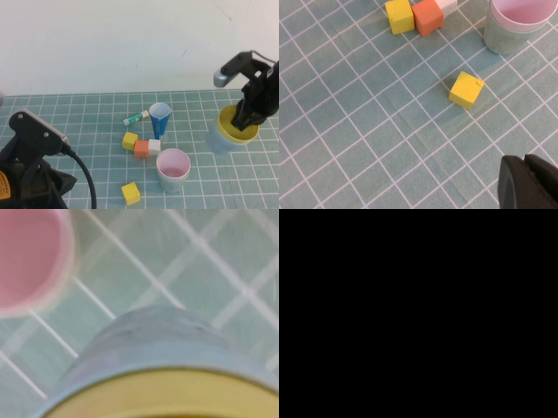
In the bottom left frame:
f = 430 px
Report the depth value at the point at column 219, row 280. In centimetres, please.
33.9 cm
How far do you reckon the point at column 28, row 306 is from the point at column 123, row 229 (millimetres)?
102 mm
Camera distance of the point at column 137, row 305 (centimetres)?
33.0 cm
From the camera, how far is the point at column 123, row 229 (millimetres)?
323 mm
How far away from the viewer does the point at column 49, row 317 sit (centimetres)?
33.2 cm
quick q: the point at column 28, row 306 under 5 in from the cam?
No
